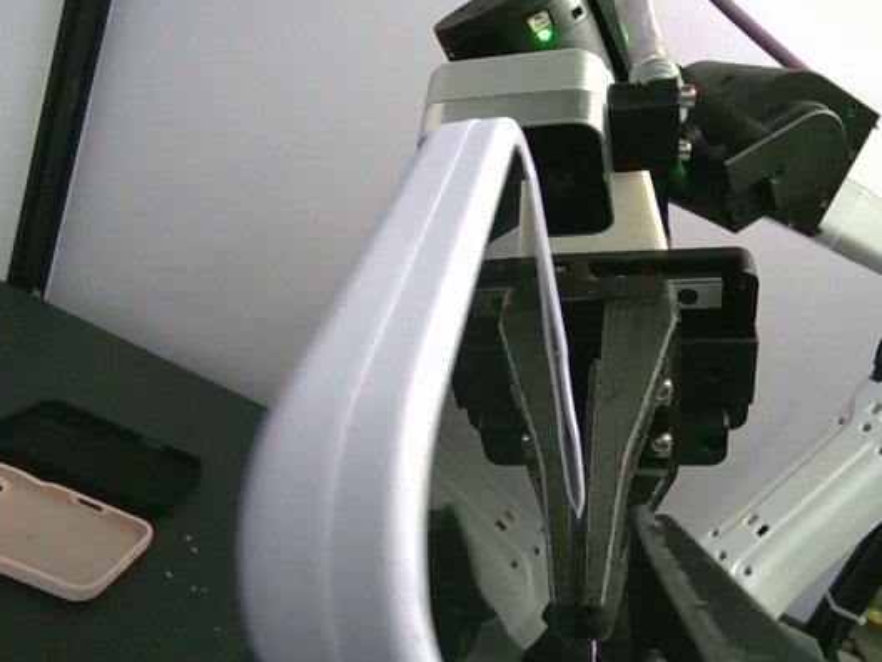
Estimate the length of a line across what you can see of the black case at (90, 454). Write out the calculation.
Physical size ≈ 16.3 cm
Endpoints: (2, 419), (189, 494)
Apparent size = √((189 − 2)² + (494 − 419)²) = 201 px
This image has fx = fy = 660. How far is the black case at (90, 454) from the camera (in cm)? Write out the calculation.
Depth = focal length × physical size ÷ apparent size = 660 × 16.3 ÷ 201 = 53.5 cm
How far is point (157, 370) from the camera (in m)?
0.690
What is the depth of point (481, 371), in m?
0.214
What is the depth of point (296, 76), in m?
0.703
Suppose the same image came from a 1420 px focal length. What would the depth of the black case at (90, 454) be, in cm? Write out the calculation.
Depth = focal length × physical size ÷ apparent size = 1420 × 16.3 ÷ 201 = 115.2 cm
